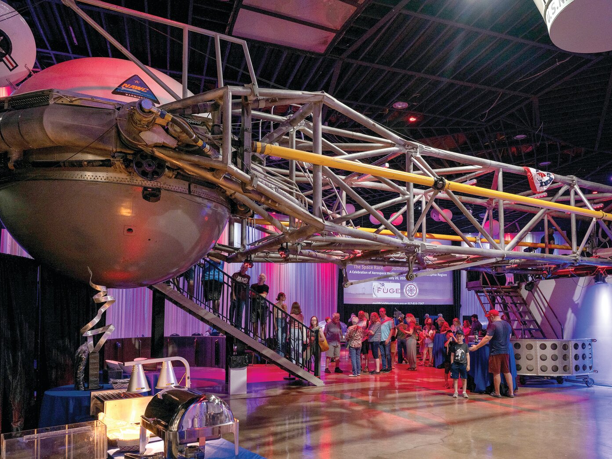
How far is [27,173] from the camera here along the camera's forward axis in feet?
15.4

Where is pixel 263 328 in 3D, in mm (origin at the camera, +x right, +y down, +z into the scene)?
(-1143, 2695, 12912)

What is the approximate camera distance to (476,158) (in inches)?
346

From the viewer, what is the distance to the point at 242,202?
6074mm

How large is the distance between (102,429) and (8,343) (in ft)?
10.1

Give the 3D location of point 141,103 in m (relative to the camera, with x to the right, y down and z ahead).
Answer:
(-1.42, -1.09, 4.12)

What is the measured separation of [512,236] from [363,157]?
18571mm

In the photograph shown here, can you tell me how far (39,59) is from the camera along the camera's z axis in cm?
1008

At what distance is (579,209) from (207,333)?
14710 millimetres

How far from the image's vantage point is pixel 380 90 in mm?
11827

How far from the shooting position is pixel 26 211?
4.74 meters

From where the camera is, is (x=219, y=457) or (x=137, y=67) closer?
(x=219, y=457)

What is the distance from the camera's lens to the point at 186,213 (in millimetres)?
5132

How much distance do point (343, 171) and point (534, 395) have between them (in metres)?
10.1

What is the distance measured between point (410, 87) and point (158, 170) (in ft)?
28.1

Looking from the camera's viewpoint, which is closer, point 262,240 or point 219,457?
point 219,457

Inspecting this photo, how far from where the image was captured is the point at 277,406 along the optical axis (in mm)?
10074

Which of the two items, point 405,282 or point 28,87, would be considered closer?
point 28,87

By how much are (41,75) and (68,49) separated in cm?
541

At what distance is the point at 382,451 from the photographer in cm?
714

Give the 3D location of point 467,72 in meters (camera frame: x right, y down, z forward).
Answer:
(3.67, -3.56, 10.75)

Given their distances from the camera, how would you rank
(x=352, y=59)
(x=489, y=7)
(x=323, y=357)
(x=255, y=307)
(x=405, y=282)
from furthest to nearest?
(x=405, y=282) > (x=323, y=357) > (x=255, y=307) > (x=352, y=59) > (x=489, y=7)

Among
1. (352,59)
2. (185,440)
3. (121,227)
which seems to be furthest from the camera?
(352,59)
